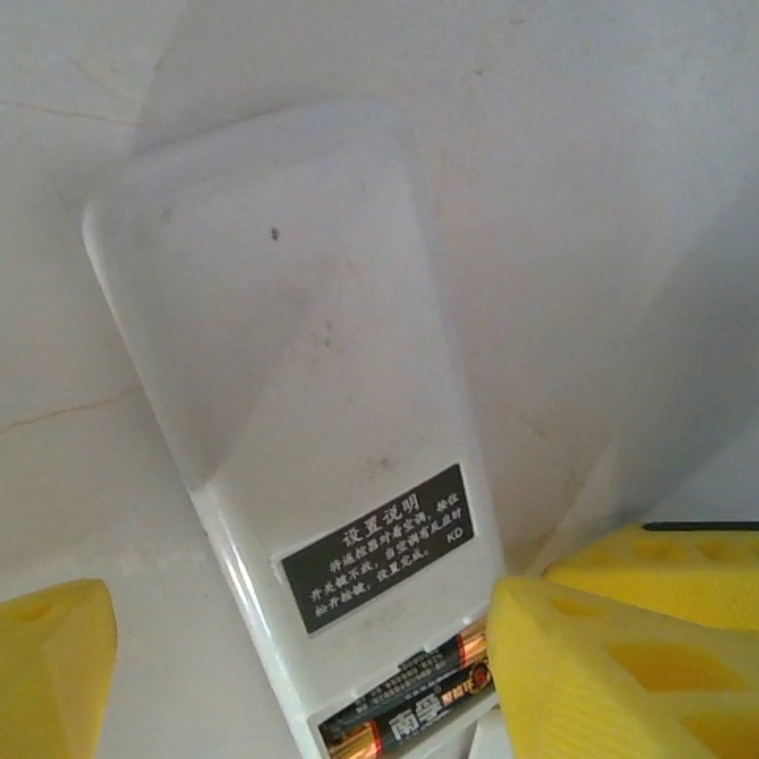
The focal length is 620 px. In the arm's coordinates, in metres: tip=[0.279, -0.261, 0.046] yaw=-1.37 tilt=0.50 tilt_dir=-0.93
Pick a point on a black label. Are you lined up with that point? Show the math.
Black label: pixel (343, 570)
Spot straight below the gripper: (274, 578)
Offset right in the image ≈ 0.013 m
Offset up in the image ≈ -0.003 m
Image right, in the arm's axes = (cos(yaw), sin(yaw)) = (cos(-1.37), sin(-1.37)) = (0.199, -0.980)
Image up, in the arm's axes = (-sin(yaw), cos(yaw)) = (0.980, 0.199)
Move = offset right · image right + offset up · image up = 0.013 · (0.199, -0.980) + (-0.003) · (0.980, 0.199) = (0.000, -0.013) m
Goal = tip + move = (0.279, -0.261) + (0.000, -0.013) = (0.279, -0.274) m
Distance to move = √(0.000² + (-0.013)²) = 0.013 m
Lined up (within 0.02 m)? 0.013 < 0.02, so yes
